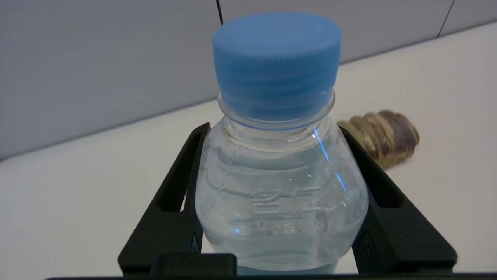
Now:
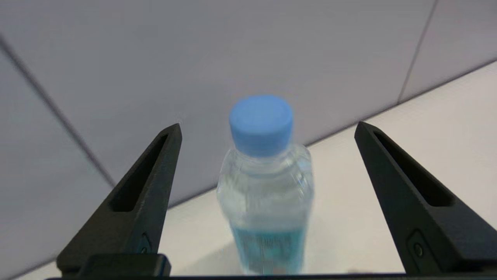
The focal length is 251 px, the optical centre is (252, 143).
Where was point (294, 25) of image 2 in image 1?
out of view
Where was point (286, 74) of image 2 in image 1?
out of view
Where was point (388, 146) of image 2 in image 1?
on the gripper
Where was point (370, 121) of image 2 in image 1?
[408, 50]
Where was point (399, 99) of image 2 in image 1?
[439, 33]
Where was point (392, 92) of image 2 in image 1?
[431, 27]
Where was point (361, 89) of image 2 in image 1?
[403, 19]
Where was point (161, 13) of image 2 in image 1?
out of view
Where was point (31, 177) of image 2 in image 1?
[193, 41]
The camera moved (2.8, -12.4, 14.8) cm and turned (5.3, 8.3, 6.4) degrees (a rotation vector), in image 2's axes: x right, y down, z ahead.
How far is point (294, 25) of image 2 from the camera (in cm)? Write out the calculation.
Same point in image 1: out of view, so can't triangulate
Depth by eye ≈ 22.0 cm
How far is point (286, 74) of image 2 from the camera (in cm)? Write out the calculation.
Same point in image 1: out of view, so can't triangulate
Depth by eye ≈ 25.2 cm
